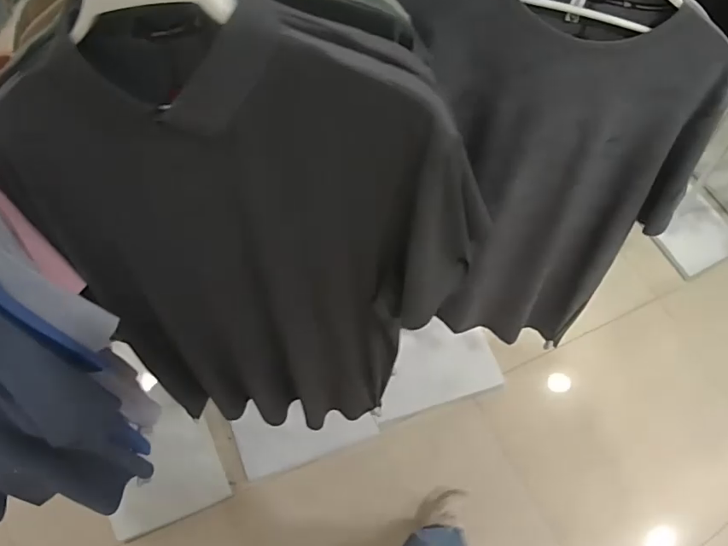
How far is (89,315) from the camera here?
0.562m

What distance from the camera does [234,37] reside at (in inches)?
12.17

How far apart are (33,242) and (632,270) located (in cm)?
181.3

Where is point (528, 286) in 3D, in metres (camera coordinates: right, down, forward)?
(0.285, 0.021, 0.883)

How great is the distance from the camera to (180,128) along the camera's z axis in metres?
0.373

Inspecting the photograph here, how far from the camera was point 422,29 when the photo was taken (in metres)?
0.527

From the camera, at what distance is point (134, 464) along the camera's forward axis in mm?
837

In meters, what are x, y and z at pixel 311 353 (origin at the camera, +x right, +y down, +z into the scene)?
(-0.071, 0.106, 0.695)

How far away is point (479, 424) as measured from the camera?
4.677 ft

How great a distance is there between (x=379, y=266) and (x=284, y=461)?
103.8cm

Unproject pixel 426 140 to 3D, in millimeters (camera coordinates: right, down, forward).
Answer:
(43, -98, 378)

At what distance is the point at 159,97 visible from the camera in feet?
1.218

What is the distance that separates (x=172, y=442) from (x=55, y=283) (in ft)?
2.676

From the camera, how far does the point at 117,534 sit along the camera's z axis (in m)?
1.274

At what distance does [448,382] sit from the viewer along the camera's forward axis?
4.826 ft

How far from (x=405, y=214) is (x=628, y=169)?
1.307 ft

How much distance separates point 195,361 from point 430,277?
397 mm
